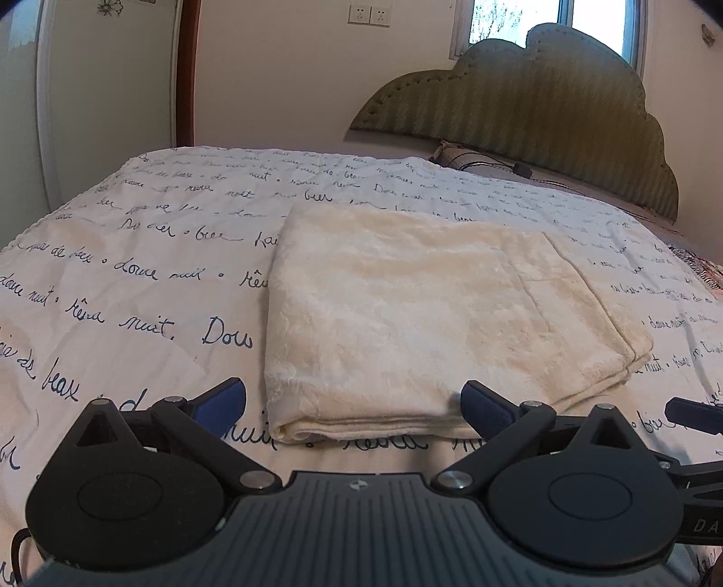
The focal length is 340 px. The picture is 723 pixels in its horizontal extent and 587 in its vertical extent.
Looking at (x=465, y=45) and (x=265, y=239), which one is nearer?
(x=265, y=239)

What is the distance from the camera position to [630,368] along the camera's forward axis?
0.634ft

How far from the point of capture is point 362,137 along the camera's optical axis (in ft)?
4.410

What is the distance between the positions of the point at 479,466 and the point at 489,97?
1.554 m

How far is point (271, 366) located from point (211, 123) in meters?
1.536

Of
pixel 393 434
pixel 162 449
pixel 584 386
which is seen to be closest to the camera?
pixel 162 449

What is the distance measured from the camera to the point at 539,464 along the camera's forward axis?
6.1cm

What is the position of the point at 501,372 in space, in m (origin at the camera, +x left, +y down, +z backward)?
(-0.083, 0.040, -0.179)

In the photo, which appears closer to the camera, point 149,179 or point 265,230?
point 265,230

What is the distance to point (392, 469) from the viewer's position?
6.03 inches

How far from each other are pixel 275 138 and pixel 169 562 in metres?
1.557

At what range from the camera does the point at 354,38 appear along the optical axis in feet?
3.569

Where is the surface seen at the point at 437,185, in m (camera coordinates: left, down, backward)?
(-0.142, -0.207, -0.558)

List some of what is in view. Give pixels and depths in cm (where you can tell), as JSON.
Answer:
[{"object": "black cable", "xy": [520, 170]}, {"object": "cream pants", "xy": [434, 312], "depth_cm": 22.1}, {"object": "green padded headboard", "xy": [533, 113], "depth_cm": 120.4}]

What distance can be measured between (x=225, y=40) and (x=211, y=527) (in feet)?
5.403

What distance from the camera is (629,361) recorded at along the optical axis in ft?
0.606

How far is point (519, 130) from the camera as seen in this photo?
49.64 inches

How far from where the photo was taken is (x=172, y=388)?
0.552ft
